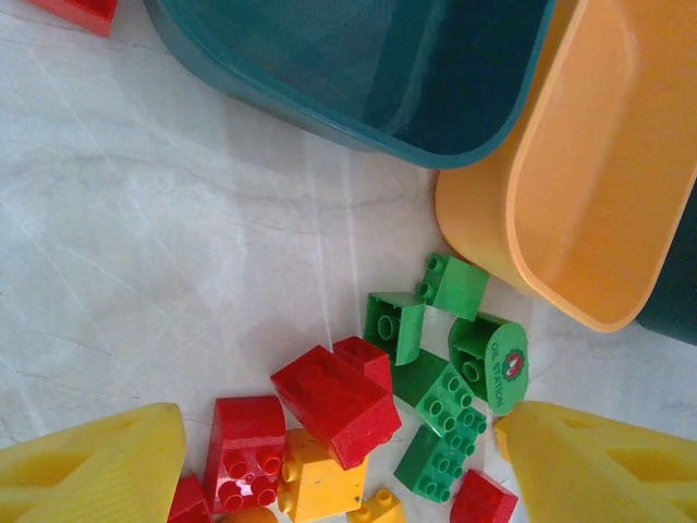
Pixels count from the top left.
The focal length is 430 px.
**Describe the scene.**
Red, green and yellow toy building blocks are clustered near the bottom of the view, between two yellow gripper fingers. Above them are a dark teal bin and a yellow-orange bin, with part of another dark item at the right edge. Another red piece is partly visible at the top left.

**Find the depth of the surface at (547, 168). Answer in m.**
0.300 m

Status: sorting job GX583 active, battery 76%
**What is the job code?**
The job code is GX583.

**What's farther from the viewpoint: the teal bin located at (359, 67) or the yellow-orange bin located at (589, 185)?**
The yellow-orange bin

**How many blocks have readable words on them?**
There is one block with readable words on it.

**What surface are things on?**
A pale grey, marble-like surface

